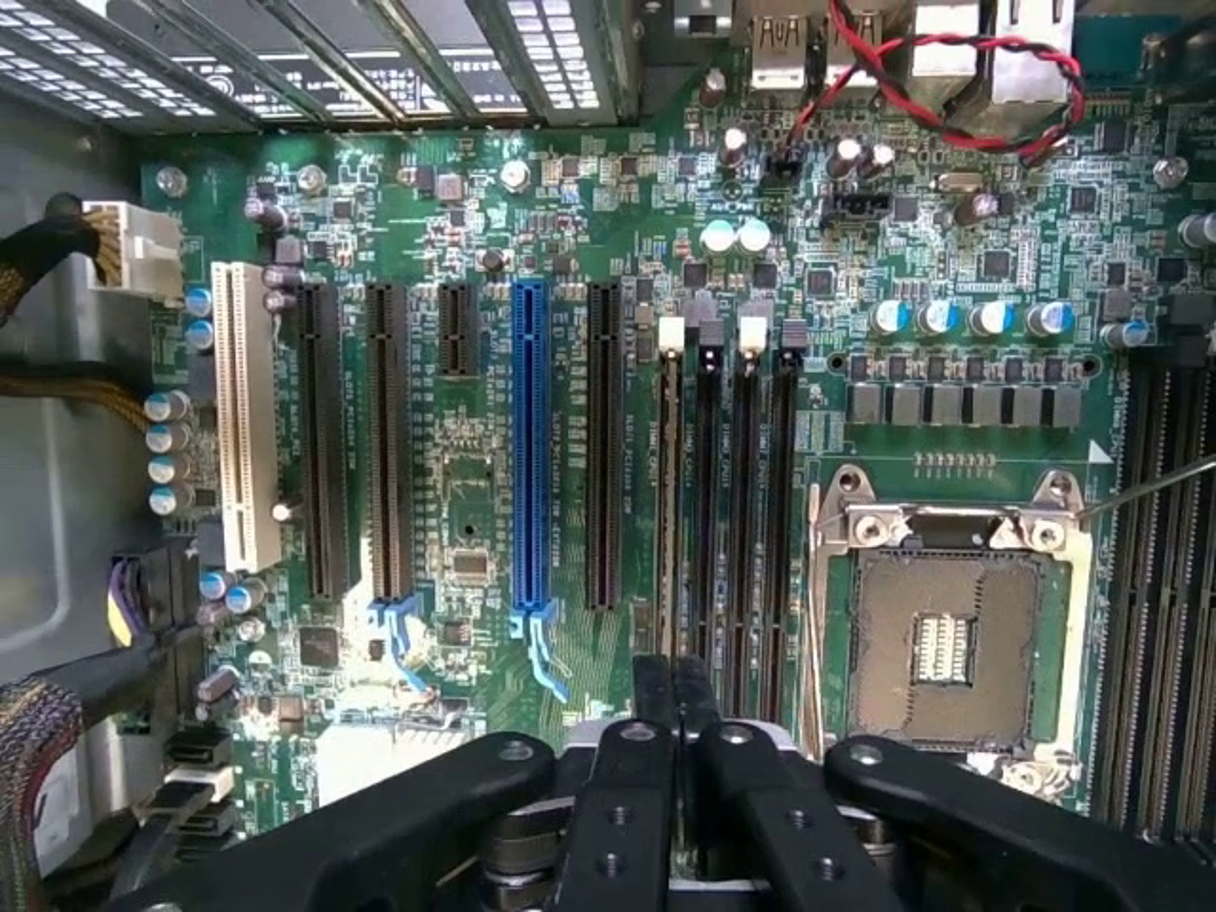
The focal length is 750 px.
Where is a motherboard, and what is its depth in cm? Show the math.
Position in the image: (534, 407)
Edges: (155, 454), (1123, 428)
Apparent size = sqrt((1123 - 155)^2 + (454 - 428)^2) = 968 px
Physical size ≈ 26.9 cm
Depth = focal length * physical size / apparent size = 750 * 26.9 / 968 = 20.8 cm
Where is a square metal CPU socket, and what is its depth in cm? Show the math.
Position in the image: (943, 641)
Edges: (854, 645), (1032, 655)
Apparent size = sqrt((1032 - 854)^2 + (655 - 645)^2) = 178 px
Physical size ≈ 4.9 cm
Depth = focal length * physical size / apparent size = 750 * 4.9 / 178 = 20.6 cm
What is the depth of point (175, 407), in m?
0.212
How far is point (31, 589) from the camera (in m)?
0.189
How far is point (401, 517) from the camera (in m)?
0.212
